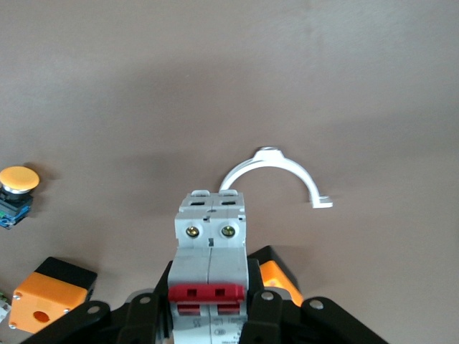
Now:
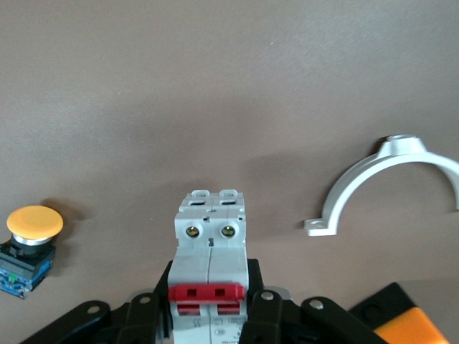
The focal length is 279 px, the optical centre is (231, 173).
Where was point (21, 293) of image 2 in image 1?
[7, 225]
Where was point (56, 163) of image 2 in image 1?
[35, 139]
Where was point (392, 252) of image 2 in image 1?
[267, 225]
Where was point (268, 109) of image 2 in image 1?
[182, 119]
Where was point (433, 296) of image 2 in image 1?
[294, 257]
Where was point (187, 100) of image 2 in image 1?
[128, 107]
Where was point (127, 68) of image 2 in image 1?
[87, 80]
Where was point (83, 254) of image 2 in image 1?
[53, 204]
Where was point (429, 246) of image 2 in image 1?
[291, 224]
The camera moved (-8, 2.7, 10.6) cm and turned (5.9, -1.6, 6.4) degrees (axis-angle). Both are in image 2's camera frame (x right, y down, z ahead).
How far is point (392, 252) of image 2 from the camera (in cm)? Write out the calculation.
Match in image 1: (267, 225)
Lens distortion: small
Without the rotation = (267, 225) rotated by (-5.9, 1.6, -6.4) degrees = (283, 251)
Disparity in x = 283 − 392 = -109 px
Pixels from centre = 283 − 231 = 52 px
Depth = (focal length × move right − pixels from centre × move ahead) ÷ disparity = (279 × (-8) − 52 × 10.6) ÷ (-109) = (-2232 − 551.2) ÷ (-109) = -2783.2 ÷ (-109) = 25.5 cm
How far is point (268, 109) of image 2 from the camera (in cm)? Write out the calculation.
Match in image 1: (182, 119)
Lens distortion: small
Without the rotation = (182, 119) rotated by (-5.9, 1.6, -6.4) degrees = (187, 154)
Disparity in x = 187 − 268 = -81 px
Pixels from centre = 187 − 231 = -44 px
Depth = (focal length × move right − pixels from centre × move ahead) ÷ disparity = (279 × (-8) − (-44) × 10.6) ÷ (-81) = (-2232 − (-466.4)) ÷ (-81) = -1765.6 ÷ (-81) = 21.8 cm
